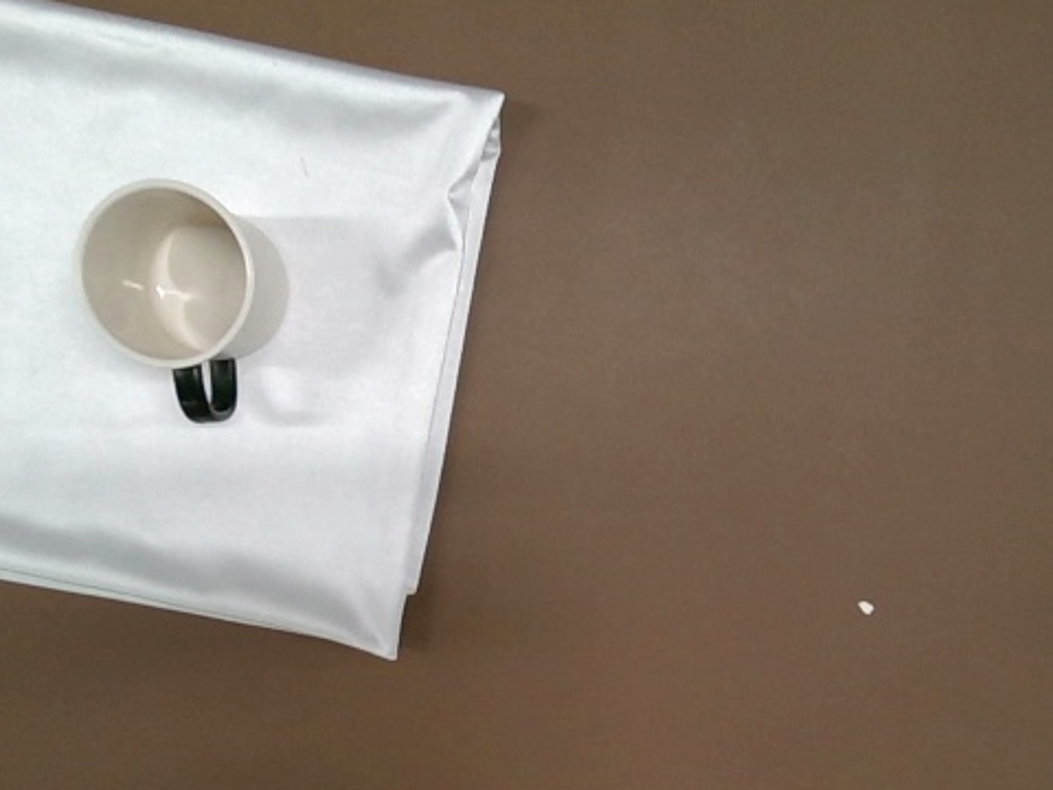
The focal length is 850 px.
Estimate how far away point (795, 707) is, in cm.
56.2
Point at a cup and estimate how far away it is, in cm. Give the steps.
Pixel: (183, 281)
Endpoints: (124, 350), (250, 224)
Size in pixels = sqrt((250 - 124)**2 + (350 - 224)**2) = 178 px
Physical size ~ 9.9 cm
Distance from the camera = focal length * physical size / size in pixels = 850 * 9.9 / 178 = 47.3 cm
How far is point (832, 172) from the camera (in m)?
0.51
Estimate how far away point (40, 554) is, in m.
0.54
